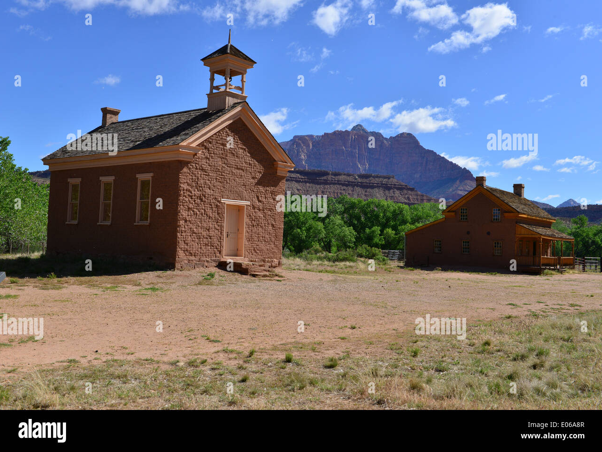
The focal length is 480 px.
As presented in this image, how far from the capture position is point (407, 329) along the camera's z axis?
10.8m

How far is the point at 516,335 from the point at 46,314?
10529 mm

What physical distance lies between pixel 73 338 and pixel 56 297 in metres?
5.58

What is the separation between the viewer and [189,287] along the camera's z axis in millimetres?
17395

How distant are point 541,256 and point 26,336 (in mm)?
39355

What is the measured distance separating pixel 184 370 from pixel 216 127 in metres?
16.3

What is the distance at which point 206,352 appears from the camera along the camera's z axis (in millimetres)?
8220

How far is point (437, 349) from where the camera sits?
870 cm

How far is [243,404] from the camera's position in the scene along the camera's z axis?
5364 millimetres

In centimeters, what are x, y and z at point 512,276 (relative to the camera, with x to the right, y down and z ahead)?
(1511, 360, 3411)

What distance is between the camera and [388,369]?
7.24 metres

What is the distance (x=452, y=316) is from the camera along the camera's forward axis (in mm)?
12496

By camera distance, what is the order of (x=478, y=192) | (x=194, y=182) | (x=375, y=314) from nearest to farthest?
1. (x=375, y=314)
2. (x=194, y=182)
3. (x=478, y=192)

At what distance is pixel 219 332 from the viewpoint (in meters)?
10.0

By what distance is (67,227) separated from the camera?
25.2 meters

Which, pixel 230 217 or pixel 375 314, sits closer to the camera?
pixel 375 314

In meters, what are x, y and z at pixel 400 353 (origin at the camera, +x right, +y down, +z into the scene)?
(1.73, 2.23, 8.32)

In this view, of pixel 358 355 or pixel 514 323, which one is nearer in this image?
pixel 358 355

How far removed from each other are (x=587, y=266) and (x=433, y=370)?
47.5m

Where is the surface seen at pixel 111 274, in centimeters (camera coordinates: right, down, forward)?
(-772, 198, 1949)

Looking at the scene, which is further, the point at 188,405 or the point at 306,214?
the point at 306,214

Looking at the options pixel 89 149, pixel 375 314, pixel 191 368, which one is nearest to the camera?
pixel 191 368

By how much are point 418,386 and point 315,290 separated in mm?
12021
